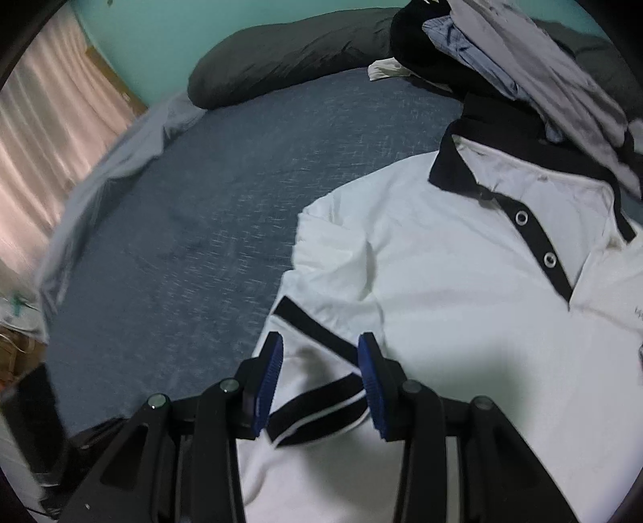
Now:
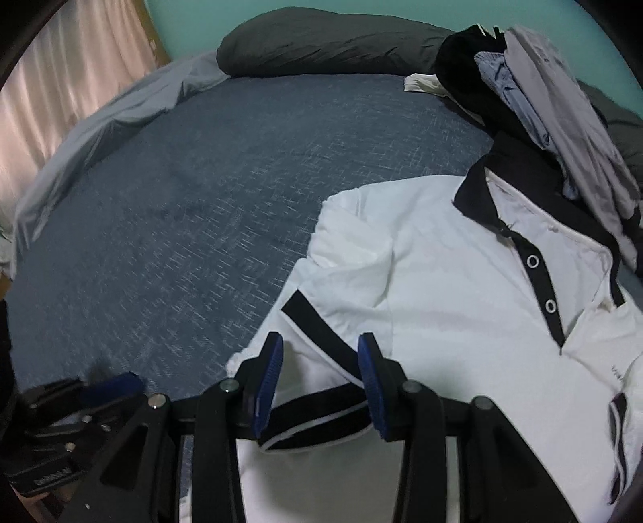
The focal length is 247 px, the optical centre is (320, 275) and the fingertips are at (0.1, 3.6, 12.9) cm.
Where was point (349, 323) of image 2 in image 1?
[337, 317]
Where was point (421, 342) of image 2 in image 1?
[413, 325]
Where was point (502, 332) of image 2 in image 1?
[497, 298]
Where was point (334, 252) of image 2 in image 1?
[313, 259]
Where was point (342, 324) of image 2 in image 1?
[331, 319]
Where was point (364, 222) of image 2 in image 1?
[338, 224]
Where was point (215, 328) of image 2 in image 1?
[227, 348]
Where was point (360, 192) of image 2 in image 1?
[332, 197]
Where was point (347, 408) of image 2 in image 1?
[349, 398]
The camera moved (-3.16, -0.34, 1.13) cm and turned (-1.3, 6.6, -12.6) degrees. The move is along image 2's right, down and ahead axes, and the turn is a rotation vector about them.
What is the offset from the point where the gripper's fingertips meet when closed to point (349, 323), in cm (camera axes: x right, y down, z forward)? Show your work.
In image 1: (337, 317)
Lens distortion: small
Corrected for the turn = (337, 317) rotated by (1.3, -6.6, 12.6) degrees = (300, 311)
Shift in x = 300 - 349 = -49 px
Pixels from centre = 300 - 320 = -20 px
Depth = (focal length · move right - pixels from centre · move ahead) / shift = (247 · (-3.16) - (-20) · 1.13) / (-49) = (-780.52 - (-22.6)) / (-49) = -757.92 / (-49) = 15.5 cm
Right of the camera = (x - centre x) · depth / focal length = (349 - 320) · 15.5 / 247 = 1.8 cm
Down from the camera = (y - centre y) · depth / focal length = (323 - 275) · 15.5 / 247 = 3.0 cm
Offset = (right, down, depth) - fingertips = (1.8, 3.0, 15.5) - (0.1, 3.6, 12.9) = (1.7, -0.6, 2.6) cm
Would the fingertips close on that exact spot? no
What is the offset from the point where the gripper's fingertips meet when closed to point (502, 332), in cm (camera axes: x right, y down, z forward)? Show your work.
In image 1: (497, 298)
Lens distortion: too large to triangulate
Depth ≈ 13.9 cm
Right of the camera ≈ 13.1 cm
Down from the camera ≈ 4.1 cm
Offset = (right, down, depth) - fingertips = (13.1, 4.1, 13.9) - (0.1, 3.6, 12.9) = (13.0, 0.5, 1.0) cm
Would the fingertips close on that exact spot? no
